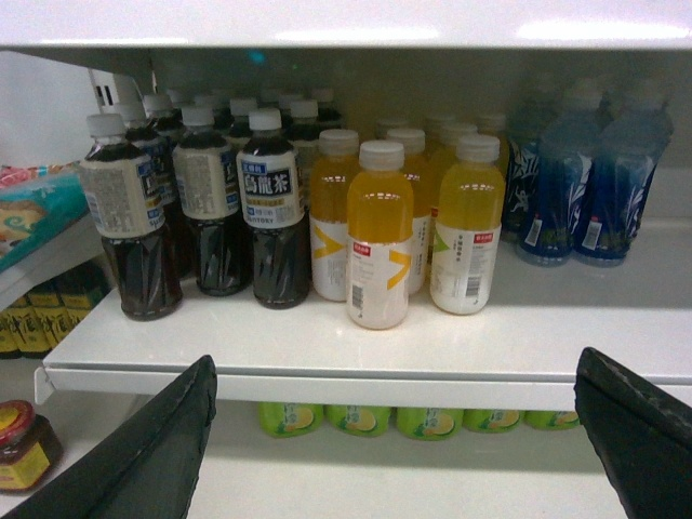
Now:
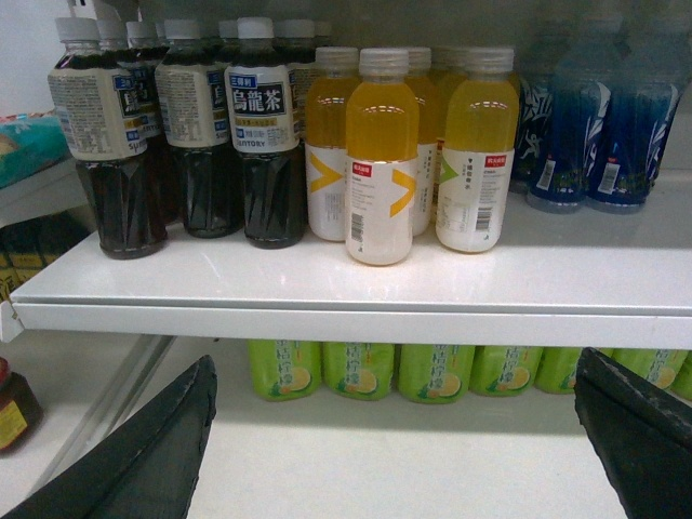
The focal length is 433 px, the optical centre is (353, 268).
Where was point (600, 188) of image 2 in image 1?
[584, 243]
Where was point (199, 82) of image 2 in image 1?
[213, 164]
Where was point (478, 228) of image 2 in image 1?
[468, 294]
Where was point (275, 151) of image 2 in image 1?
[282, 227]
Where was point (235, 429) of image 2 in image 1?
[244, 466]
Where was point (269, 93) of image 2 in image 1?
[277, 178]
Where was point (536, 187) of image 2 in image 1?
[525, 242]
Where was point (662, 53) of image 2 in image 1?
[638, 126]
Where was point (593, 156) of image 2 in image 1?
[576, 216]
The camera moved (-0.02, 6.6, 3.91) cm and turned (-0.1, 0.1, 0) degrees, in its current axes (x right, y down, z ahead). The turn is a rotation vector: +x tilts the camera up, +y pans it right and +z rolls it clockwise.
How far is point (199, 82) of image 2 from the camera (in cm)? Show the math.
Same point in image 1: (213, 164)
Lens distortion: small
Corrected for the turn = (213, 164) rotated by (0.1, -0.1, 0) degrees = (212, 163)
Shift in y = 163 − 82 = 81 px
Pixels from centre = 163 − 268 = -105 px
Depth = (focal length × move down − pixels from centre × move ahead) ÷ shift = (433 × 6.6 − (-105) × 3.91) ÷ 81 = (2857.8 − (-410.55)) ÷ 81 = 3268.35 ÷ 81 = 40.4 cm
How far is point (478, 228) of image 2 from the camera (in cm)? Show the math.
Same point in image 1: (468, 294)
Lens distortion: small
Corrected for the turn = (468, 294) rotated by (0.1, -0.1, 0) degrees = (467, 293)
Shift in y = 293 − 228 = 65 px
Pixels from centre = 293 − 268 = 25 px
Depth = (focal length × move down − pixels from centre × move ahead) ÷ shift = (433 × 6.6 − 25 × 3.91) ÷ 65 = (2857.8 − 97.75) ÷ 65 = 2760.05 ÷ 65 = 42.5 cm
